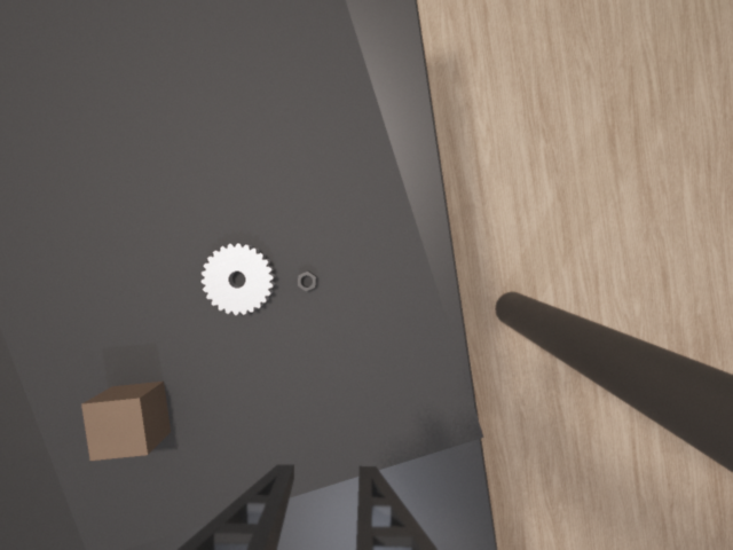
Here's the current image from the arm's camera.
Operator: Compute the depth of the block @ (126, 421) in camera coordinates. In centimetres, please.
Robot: approx. 33.7 cm
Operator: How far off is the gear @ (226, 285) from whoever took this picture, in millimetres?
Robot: approx. 357 mm
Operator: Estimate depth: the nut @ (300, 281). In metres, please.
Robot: approx. 0.362 m
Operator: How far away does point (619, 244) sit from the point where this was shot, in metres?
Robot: approx. 1.305 m
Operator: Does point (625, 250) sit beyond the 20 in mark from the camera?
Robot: yes
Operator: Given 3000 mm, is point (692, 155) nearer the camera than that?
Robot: yes
